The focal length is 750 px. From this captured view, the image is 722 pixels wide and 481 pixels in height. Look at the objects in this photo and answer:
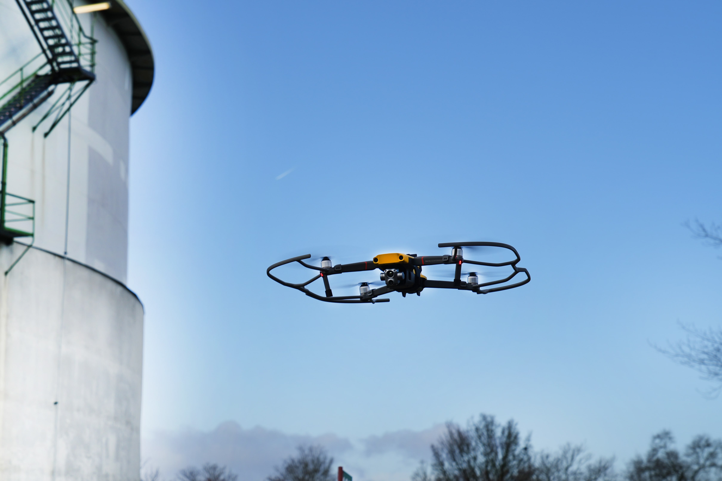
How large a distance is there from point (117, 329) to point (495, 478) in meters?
42.1

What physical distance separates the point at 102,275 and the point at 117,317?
5.91 feet

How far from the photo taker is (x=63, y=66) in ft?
91.4

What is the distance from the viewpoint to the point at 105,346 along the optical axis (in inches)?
1087

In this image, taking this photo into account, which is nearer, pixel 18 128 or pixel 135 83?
pixel 18 128

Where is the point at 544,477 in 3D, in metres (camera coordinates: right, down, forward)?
(17.65, 22.80, 72.25)

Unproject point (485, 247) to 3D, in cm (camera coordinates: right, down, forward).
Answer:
(232, 13, 1399)

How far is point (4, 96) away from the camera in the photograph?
85.0 ft

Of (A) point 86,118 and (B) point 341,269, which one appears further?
(A) point 86,118

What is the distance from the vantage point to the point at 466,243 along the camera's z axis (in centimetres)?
1376

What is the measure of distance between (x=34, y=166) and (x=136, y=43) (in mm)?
11050

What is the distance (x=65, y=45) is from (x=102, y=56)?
16.9ft

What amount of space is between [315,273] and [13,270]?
44.0 feet

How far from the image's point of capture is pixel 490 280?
1505 cm

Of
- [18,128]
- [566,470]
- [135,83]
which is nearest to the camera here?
[18,128]

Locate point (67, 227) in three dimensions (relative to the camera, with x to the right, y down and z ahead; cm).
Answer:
(-1051, -46, 2691)

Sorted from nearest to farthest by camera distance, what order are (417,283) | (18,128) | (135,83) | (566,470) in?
1. (417,283)
2. (18,128)
3. (135,83)
4. (566,470)

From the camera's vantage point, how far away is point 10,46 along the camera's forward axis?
26.5 meters

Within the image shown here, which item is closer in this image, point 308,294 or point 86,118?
point 308,294

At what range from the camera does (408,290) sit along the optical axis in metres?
14.6

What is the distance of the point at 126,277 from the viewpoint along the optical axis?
3142 cm

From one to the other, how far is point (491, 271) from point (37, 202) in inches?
696

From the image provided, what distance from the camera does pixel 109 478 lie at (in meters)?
26.9
